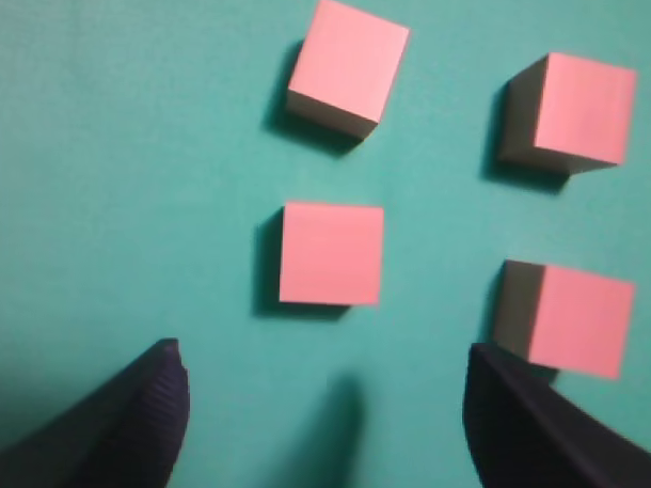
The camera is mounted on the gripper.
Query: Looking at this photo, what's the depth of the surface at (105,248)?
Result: 18.6 cm
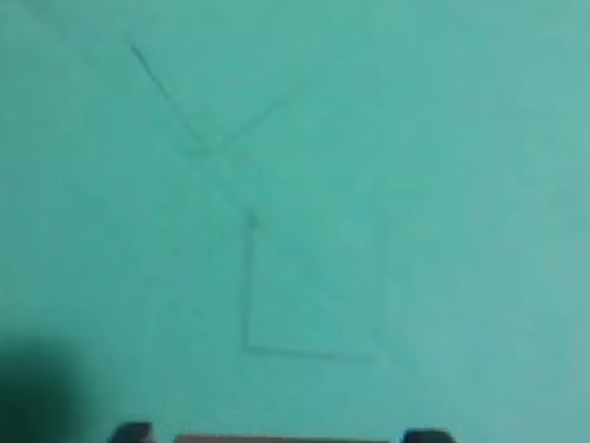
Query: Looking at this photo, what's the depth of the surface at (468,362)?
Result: 21.9 cm
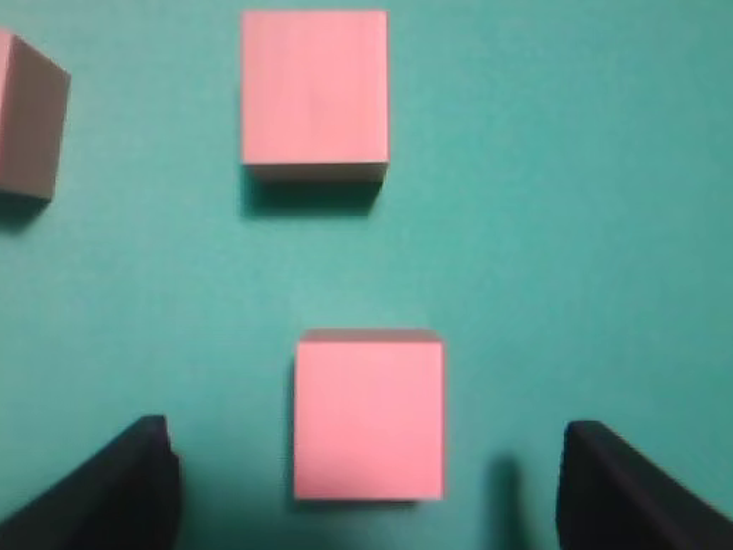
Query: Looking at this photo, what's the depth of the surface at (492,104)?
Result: 17.5 cm
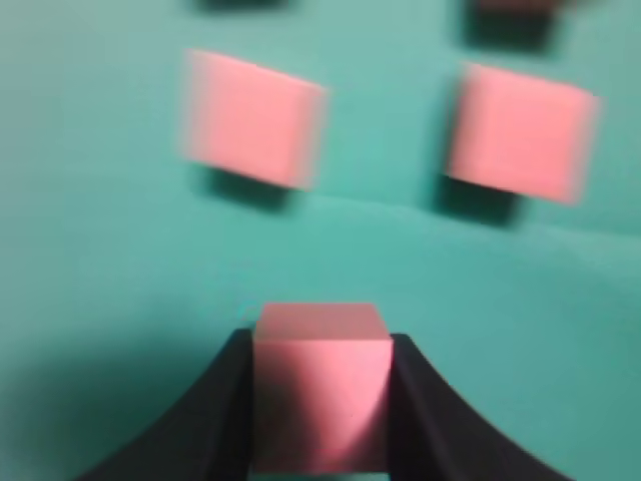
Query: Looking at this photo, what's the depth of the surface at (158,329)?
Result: 19.9 cm
